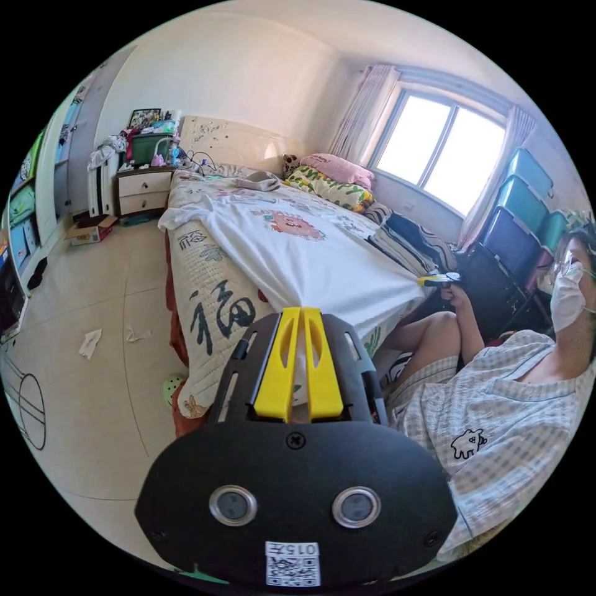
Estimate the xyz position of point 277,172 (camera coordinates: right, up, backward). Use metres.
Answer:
(-0.369, 1.979, -2.192)

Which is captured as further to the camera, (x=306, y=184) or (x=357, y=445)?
(x=306, y=184)

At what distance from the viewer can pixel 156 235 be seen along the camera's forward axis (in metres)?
1.145

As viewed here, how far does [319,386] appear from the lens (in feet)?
0.226

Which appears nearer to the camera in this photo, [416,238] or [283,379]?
[283,379]

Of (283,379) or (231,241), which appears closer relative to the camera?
(283,379)

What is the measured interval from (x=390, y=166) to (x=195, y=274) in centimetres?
283.8

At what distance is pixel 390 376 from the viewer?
0.790 metres

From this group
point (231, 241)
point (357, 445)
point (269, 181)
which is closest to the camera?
point (357, 445)

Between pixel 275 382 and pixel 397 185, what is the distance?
2523 mm

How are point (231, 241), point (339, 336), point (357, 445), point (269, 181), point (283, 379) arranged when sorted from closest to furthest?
1. point (357, 445)
2. point (283, 379)
3. point (339, 336)
4. point (231, 241)
5. point (269, 181)

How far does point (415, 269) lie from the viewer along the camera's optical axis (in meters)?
0.654

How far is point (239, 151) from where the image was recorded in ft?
5.592

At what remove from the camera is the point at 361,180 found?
166.7cm

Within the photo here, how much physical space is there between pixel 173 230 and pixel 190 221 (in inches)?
2.43

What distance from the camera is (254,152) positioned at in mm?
1830

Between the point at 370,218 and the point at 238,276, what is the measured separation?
188.8 centimetres

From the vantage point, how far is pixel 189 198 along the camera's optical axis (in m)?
0.630

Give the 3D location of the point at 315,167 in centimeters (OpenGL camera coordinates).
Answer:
(17.3, 172.4, -180.7)

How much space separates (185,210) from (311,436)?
65.4cm

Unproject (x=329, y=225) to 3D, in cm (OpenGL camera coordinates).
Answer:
(13.6, 37.3, -77.5)

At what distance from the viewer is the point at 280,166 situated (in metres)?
2.169

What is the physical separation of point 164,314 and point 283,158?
101.96 inches
